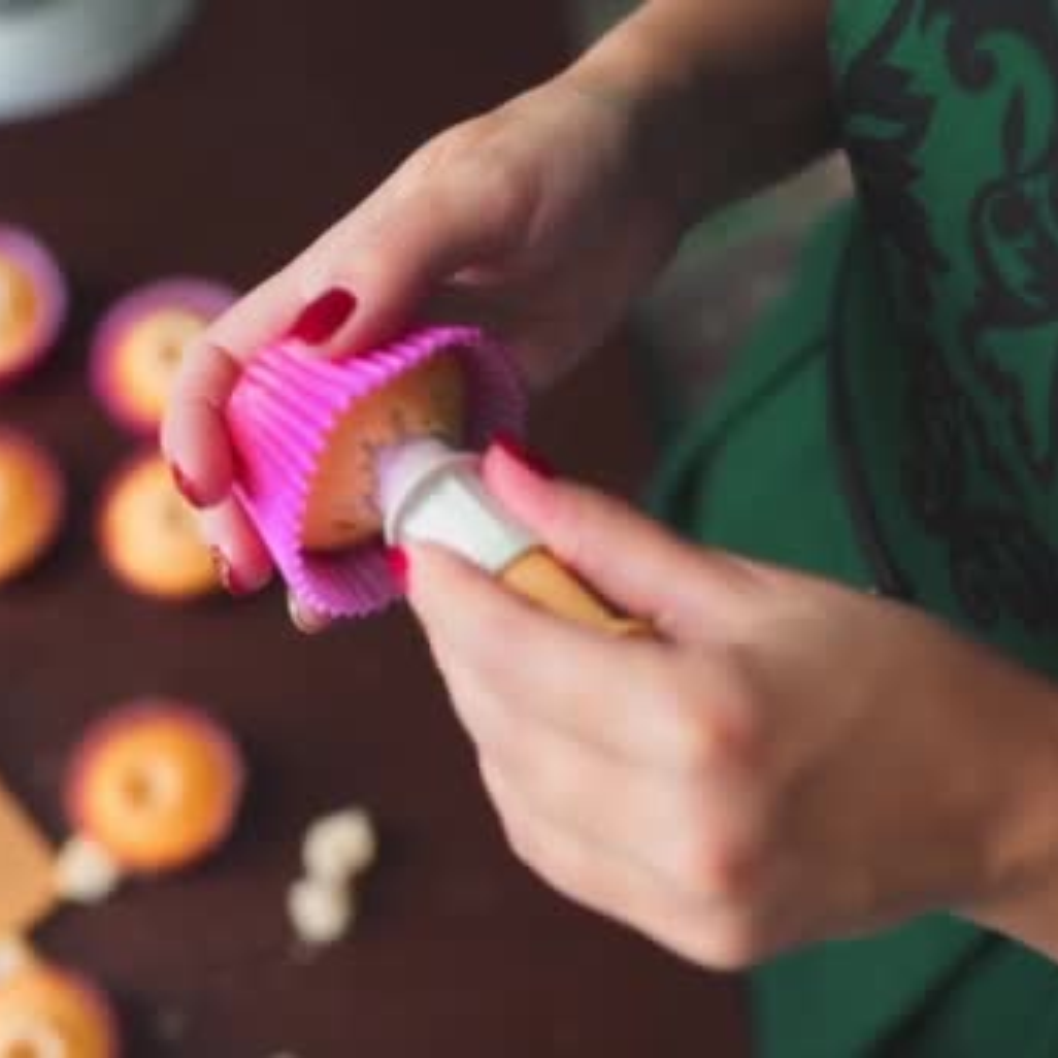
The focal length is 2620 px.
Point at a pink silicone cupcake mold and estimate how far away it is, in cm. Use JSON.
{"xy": [304, 428], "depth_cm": 56.5}
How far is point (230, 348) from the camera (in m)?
0.61
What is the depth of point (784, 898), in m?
0.51
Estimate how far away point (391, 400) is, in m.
0.57
